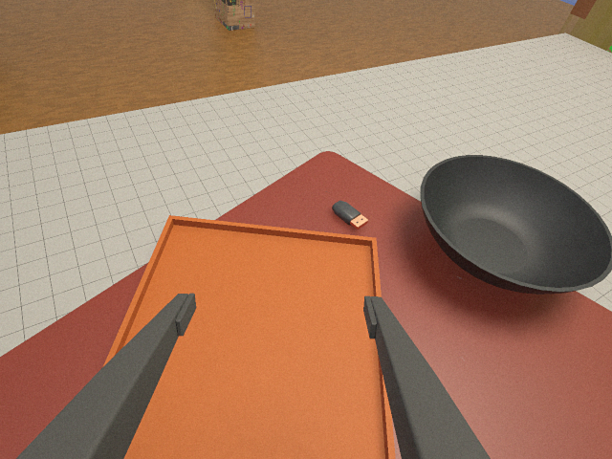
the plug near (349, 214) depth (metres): 0.328
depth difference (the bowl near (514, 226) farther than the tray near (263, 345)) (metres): 0.098
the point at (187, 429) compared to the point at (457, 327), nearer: point at (187, 429)
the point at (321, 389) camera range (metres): 0.231
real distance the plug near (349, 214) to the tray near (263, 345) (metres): 0.138
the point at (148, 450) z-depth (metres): 0.201
